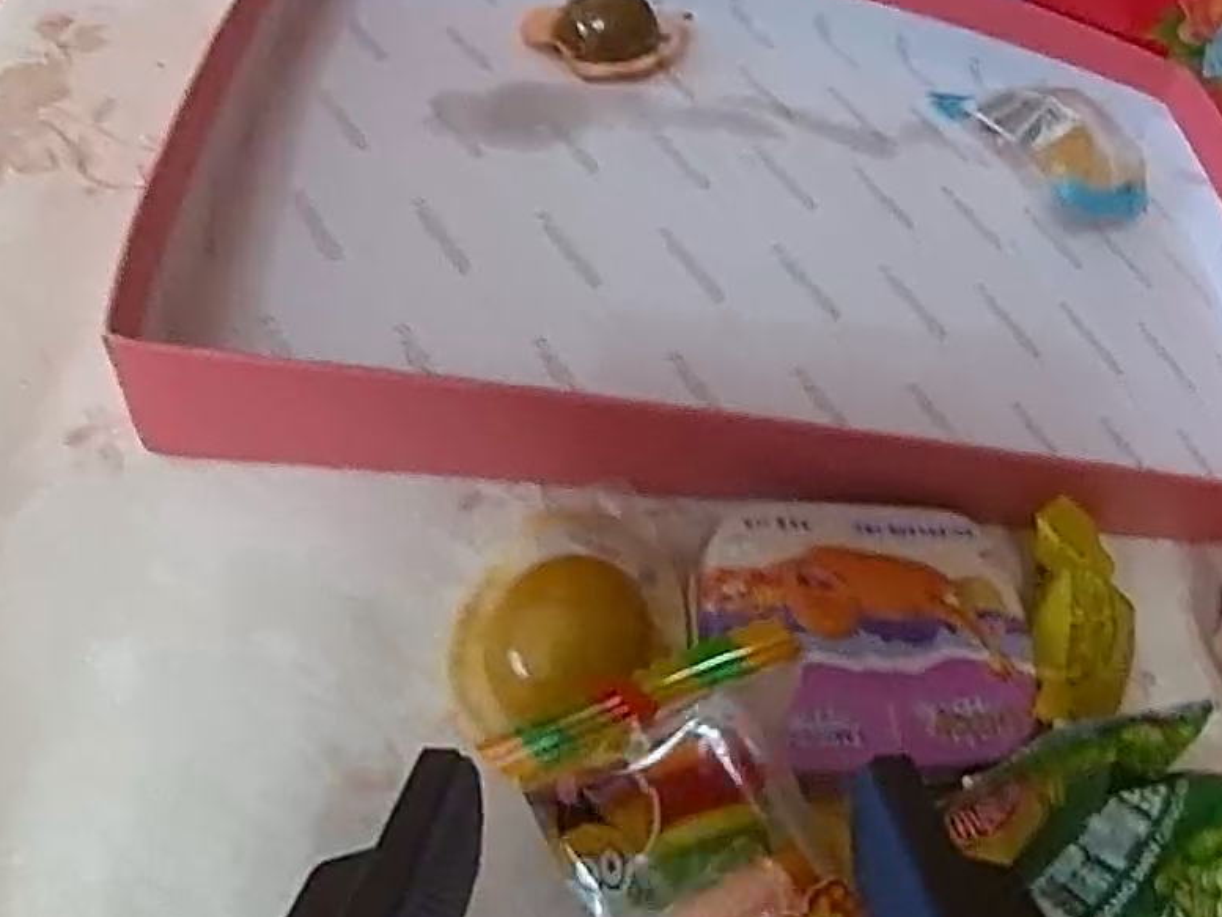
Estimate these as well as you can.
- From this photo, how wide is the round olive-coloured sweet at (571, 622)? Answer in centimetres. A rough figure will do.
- 3 centimetres
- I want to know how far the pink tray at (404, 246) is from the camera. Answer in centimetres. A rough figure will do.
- 19 centimetres
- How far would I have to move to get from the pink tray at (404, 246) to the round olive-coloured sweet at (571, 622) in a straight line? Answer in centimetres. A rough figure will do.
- 9 centimetres
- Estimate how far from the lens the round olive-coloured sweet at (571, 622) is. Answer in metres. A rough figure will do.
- 0.14 metres
